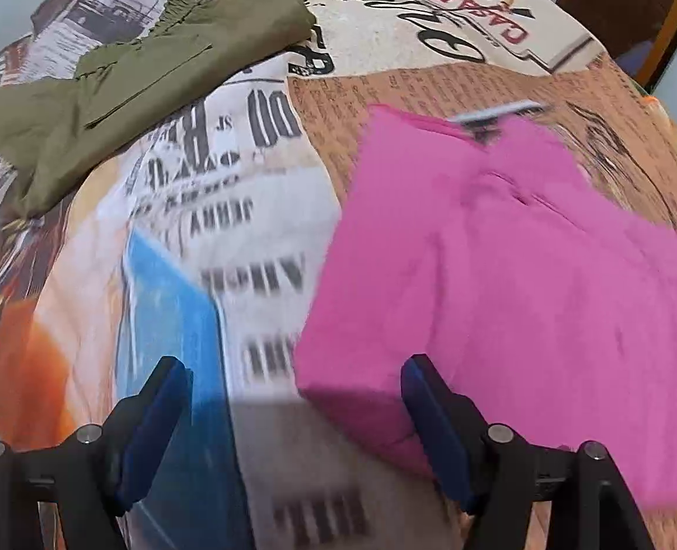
In this photo, of the point at [183, 148] and the point at [209, 467], the one closer to the camera is the point at [209, 467].
distance from the point at [209, 467] to the point at [274, 113] is roughly 21.0 cm
The picture puts the point at [448, 51] at a depth of 25.9 cm.
Between the point at [274, 113] and the point at [239, 188], the one that lies farther from the camera is the point at [274, 113].
Looking at the point at [61, 341] and the point at [525, 112], the camera sits closer to the point at [61, 341].
From the point at [239, 188] to the point at [448, 51] it is 23.0 cm.
Between the point at [183, 148] and the point at [525, 112], the distance is 26.0 cm.
